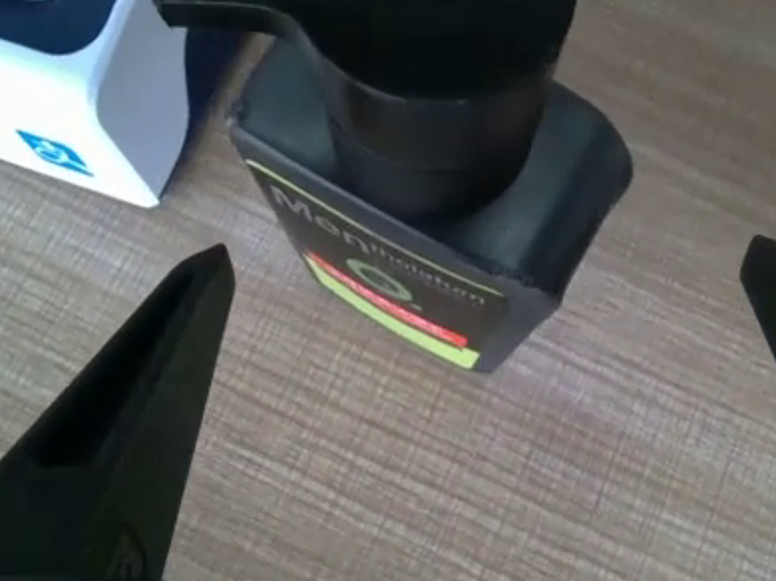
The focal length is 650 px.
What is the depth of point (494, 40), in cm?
8.1
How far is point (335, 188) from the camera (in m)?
0.11
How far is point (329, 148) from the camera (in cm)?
10.7
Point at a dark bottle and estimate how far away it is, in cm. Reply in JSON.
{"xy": [442, 168], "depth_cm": 9.3}
